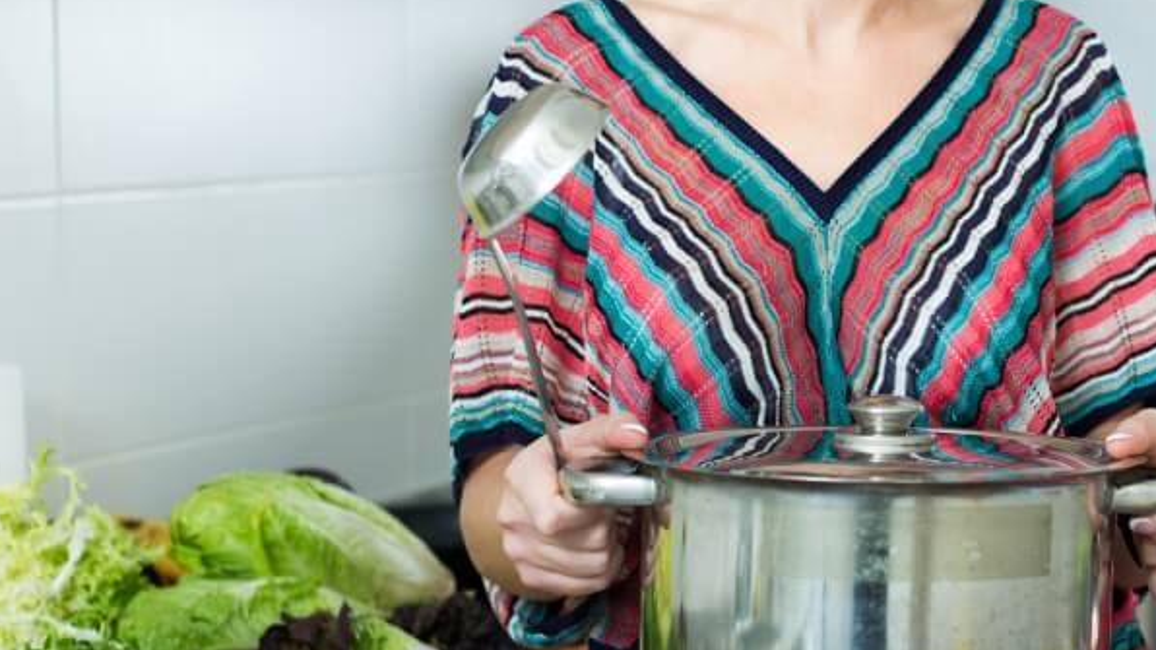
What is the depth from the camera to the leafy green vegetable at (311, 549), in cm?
153.7
